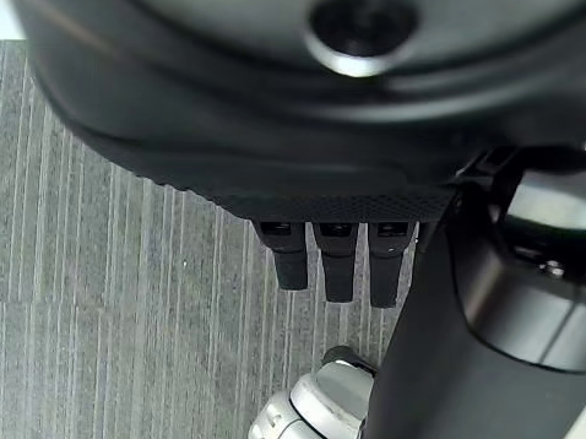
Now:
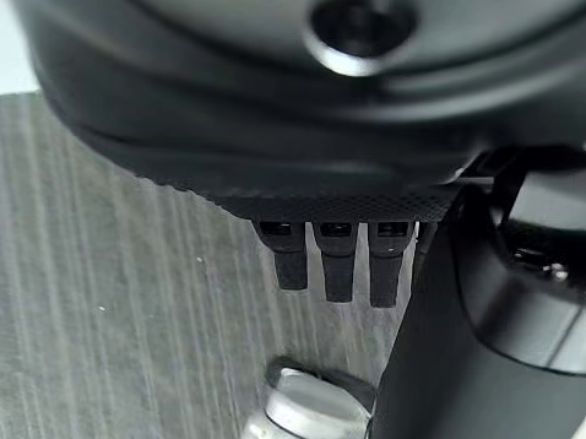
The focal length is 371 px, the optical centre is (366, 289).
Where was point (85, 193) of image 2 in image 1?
hidden
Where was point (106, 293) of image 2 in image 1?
[191, 250]
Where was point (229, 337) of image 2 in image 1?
[295, 318]
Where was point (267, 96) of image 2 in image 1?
on the gripper
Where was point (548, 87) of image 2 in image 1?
on the gripper
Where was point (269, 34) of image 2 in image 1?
on the gripper
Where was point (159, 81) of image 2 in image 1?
on the gripper
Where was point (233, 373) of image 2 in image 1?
[291, 354]
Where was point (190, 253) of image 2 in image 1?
hidden
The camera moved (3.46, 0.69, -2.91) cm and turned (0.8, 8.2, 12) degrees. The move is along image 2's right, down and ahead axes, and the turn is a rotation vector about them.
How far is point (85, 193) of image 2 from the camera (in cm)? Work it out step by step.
Match in image 1: hidden, so can't triangulate
Estimated depth ≈ 51.6 cm
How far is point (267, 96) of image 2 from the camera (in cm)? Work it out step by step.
Match in image 1: it moves with the camera, so can't triangulate
Estimated depth ≈ 4.5 cm
